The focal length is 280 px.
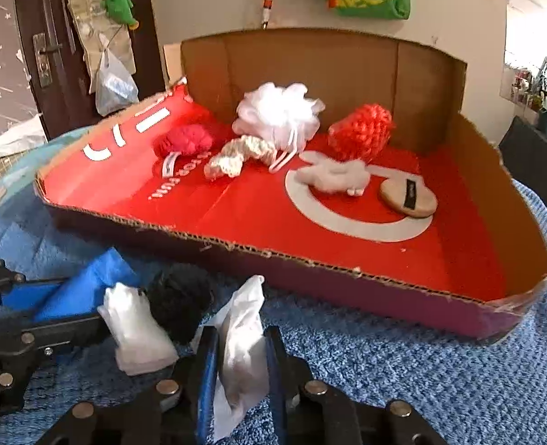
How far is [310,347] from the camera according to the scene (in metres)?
0.130

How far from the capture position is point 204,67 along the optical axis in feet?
1.100

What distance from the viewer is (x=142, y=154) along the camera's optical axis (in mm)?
273

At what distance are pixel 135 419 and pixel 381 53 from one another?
35.8 centimetres

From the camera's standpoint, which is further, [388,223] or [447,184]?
[447,184]

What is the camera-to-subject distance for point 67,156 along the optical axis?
0.667 ft

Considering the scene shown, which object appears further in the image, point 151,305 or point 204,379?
point 151,305

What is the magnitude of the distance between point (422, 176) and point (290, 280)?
0.219 metres

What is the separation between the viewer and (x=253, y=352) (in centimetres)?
10.3

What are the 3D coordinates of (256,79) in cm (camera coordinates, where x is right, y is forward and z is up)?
(-1.6, 32.8, 18.5)

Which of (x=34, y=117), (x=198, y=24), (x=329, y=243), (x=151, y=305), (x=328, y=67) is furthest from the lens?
(x=198, y=24)

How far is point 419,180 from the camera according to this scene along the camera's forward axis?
0.262 meters

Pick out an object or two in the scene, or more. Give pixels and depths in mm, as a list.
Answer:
- crumpled white tissue (241, 349): 102 mm

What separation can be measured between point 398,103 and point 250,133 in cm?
17.9

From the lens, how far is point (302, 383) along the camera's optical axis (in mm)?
76

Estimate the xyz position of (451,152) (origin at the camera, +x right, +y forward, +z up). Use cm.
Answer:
(19.6, 25.7, 8.3)

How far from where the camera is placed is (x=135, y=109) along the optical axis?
0.279 meters

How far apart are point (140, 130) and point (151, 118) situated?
0.026 metres
